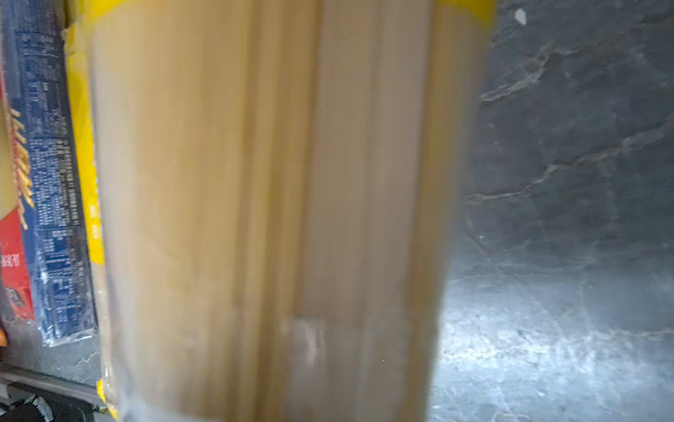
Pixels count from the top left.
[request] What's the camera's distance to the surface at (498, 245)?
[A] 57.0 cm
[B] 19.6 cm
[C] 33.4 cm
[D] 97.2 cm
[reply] B
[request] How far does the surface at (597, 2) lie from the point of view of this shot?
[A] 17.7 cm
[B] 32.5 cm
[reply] A
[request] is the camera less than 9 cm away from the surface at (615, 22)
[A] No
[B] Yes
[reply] A
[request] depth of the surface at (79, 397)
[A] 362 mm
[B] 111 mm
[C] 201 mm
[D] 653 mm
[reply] A
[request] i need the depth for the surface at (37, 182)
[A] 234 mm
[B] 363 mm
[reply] A
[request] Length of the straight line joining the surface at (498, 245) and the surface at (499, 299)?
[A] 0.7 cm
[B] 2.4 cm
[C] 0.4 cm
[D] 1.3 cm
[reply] B
